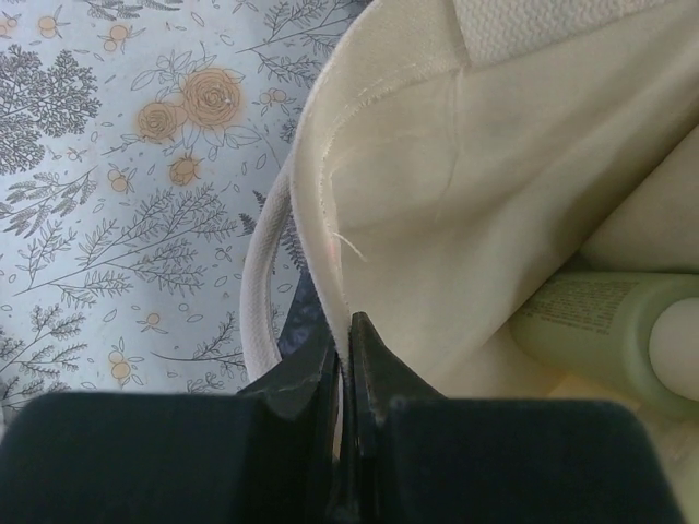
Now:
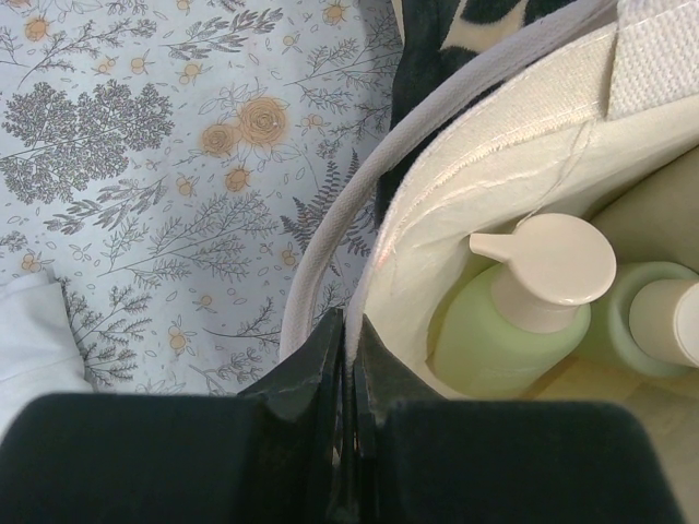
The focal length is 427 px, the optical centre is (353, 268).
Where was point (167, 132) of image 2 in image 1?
[92, 113]
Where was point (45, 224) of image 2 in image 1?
out of view
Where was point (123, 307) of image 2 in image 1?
[50, 331]
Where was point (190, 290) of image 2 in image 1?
[133, 308]
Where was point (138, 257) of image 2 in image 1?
[65, 269]
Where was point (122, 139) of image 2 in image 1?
[35, 122]
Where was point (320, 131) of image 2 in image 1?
[283, 109]
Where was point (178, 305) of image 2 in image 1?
[119, 325]
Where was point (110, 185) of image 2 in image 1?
[23, 180]
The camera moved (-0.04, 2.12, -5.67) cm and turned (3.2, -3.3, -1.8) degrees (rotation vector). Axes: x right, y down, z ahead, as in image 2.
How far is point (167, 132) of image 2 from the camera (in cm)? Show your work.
In image 1: (92, 113)
Lens distortion: small
Corrected for the turn = (92, 113) rotated by (-3.2, 3.3, 1.8) degrees = (133, 137)
Parallax in x = 133 - 167 = -34 px
Pixels from centre = 133 - 353 = -220 px
Depth = (focal length × move right - pixels from centre × move ahead) / parallax = (427 × (-0.04) - (-220) × (-5.67)) / (-34) = (-17.08 - 1247.4) / (-34) = -1264.48 / (-34) = 37.2 cm
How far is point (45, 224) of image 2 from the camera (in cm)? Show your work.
In image 1: out of view, so can't triangulate
Depth ≈ 35.7 cm
